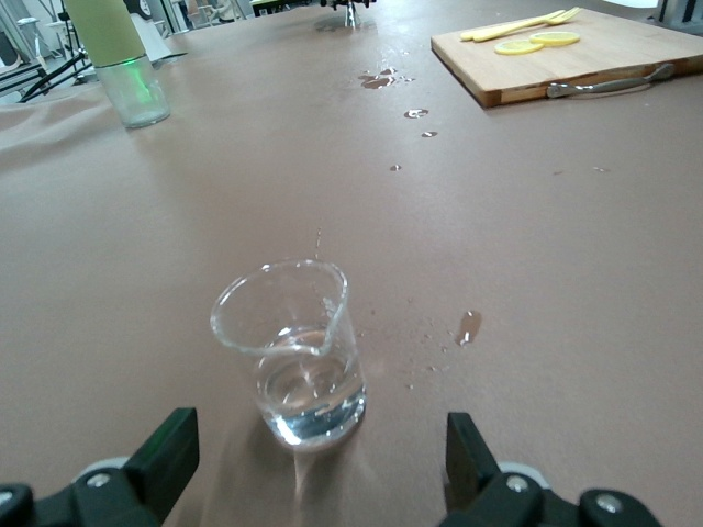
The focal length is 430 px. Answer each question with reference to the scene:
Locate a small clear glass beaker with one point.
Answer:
(294, 351)

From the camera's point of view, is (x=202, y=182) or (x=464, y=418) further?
(x=202, y=182)

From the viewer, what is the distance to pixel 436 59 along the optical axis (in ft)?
2.032

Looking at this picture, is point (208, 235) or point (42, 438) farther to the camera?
point (208, 235)

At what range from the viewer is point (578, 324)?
0.622 ft

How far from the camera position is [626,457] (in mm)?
141

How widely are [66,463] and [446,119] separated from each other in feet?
1.292

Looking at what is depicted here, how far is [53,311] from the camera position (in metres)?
0.269

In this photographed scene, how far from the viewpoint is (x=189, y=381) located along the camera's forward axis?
0.664 ft

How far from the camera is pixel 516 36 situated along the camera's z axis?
57.3cm

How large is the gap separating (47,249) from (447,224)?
12.46 inches

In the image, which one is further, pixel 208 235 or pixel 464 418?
pixel 208 235

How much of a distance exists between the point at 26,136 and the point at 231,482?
747 millimetres

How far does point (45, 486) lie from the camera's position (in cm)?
17.0

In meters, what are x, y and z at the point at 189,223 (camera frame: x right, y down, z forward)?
(-0.130, -0.033, 0.334)

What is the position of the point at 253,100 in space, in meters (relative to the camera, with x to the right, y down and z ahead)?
(-0.145, -0.237, 0.608)

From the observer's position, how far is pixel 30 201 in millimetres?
437

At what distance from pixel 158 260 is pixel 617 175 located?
320mm
